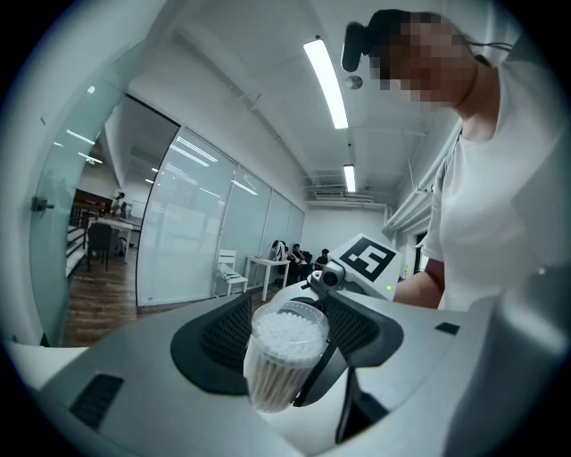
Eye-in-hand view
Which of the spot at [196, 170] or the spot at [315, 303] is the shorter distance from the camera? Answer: The spot at [315, 303]
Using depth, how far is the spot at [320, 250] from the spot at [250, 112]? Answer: 4.42 m
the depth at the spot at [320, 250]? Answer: 4.64 m
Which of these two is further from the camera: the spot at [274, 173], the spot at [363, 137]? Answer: The spot at [274, 173]
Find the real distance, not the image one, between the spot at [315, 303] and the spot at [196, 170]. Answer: 2.18 m
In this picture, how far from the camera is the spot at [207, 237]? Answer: 1.91 m
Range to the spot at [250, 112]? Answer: 2.19 m
